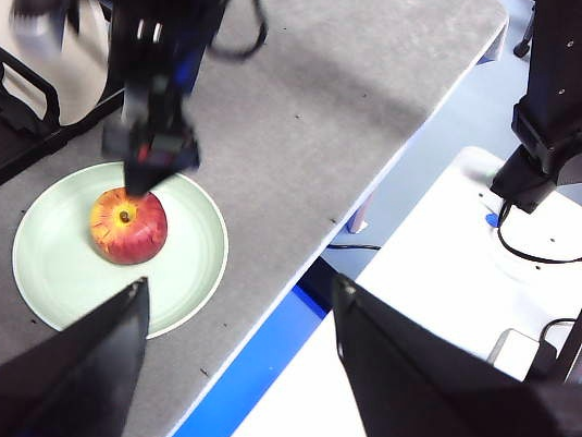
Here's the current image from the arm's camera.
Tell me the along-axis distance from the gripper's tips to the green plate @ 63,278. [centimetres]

29.6 centimetres

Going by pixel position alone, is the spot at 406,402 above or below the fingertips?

Below

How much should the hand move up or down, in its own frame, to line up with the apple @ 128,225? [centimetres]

Down by 11.1 centimetres

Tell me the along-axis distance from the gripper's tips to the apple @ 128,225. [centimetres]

28.9 centimetres

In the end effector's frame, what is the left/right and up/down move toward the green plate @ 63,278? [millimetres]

Left by 169 millimetres, down by 169 millimetres

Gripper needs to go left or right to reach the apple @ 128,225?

Left

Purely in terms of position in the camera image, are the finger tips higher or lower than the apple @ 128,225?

Lower

